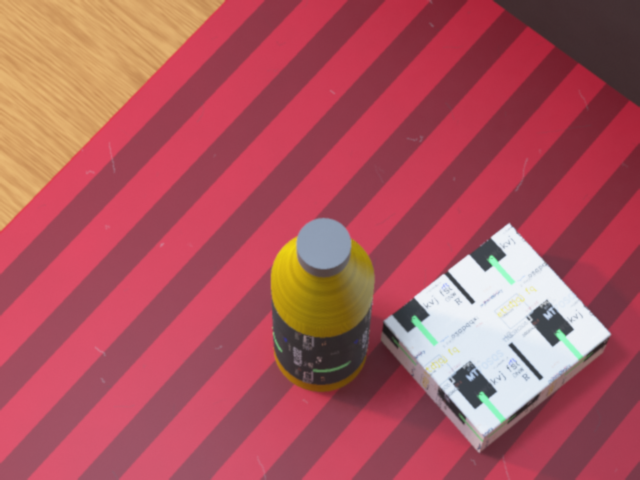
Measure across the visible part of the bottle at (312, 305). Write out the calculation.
True span: about 5.7 cm
Edge pixels: (272, 305), (371, 305)
Span in the image = 371 - 272 = 99 px
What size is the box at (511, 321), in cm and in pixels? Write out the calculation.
True span: about 10.9 cm
Edge pixels: (426, 391), (561, 281)
Span in the image = sqrt((561 - 426)^2 + (391 - 281)^2) = 174 px
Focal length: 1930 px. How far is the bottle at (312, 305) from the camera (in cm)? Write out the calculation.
Depth = focal length * true span / span in the image = 1930 * 5.7 / 99 = 111.1 cm
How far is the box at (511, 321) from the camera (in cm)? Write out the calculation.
Depth = focal length * true span / span in the image = 1930 * 10.9 / 174 = 120.9 cm
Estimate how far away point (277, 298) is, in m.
1.102
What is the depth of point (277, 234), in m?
1.253
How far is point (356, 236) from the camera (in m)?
1.253
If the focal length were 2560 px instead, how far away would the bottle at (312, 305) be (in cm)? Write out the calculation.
Depth = focal length * true span / span in the image = 2560 * 5.7 / 99 = 147.4 cm
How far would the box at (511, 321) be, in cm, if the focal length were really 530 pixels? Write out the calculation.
Depth = focal length * true span / span in the image = 530 * 10.9 / 174 = 33.2 cm
